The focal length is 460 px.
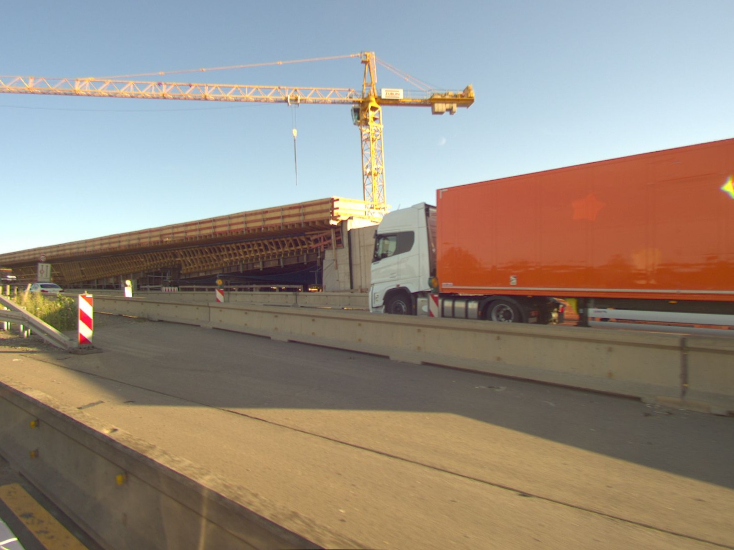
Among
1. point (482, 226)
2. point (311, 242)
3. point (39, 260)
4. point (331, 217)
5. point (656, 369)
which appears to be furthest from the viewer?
point (39, 260)

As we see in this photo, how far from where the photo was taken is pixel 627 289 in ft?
34.5

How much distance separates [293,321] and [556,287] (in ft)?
21.4

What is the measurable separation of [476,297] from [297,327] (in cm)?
605

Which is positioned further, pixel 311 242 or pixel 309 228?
pixel 311 242

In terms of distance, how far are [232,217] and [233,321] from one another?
807 inches

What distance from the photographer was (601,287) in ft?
35.9

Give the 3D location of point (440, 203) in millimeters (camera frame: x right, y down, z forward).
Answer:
(2214, -2120, 14130)

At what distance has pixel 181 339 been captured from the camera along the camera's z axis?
36.9 ft

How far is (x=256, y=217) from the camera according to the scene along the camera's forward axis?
30.4m

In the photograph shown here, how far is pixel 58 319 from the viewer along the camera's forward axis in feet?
46.5

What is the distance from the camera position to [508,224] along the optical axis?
12.5 m

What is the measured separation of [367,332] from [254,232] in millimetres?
23382

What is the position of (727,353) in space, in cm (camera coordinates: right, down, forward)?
(378, 80, 511)

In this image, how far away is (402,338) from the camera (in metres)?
8.31

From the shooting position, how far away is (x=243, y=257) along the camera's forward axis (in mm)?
34276

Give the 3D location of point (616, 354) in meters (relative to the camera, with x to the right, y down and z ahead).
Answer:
(3.06, 0.96, 5.89)

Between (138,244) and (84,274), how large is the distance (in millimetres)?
19674

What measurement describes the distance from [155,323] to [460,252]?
1122cm

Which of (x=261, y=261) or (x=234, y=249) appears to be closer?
(x=261, y=261)

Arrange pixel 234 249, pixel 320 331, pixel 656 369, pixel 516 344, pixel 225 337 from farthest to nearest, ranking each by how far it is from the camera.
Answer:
pixel 234 249 > pixel 225 337 > pixel 320 331 > pixel 516 344 > pixel 656 369

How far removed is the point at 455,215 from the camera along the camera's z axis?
13.6 m
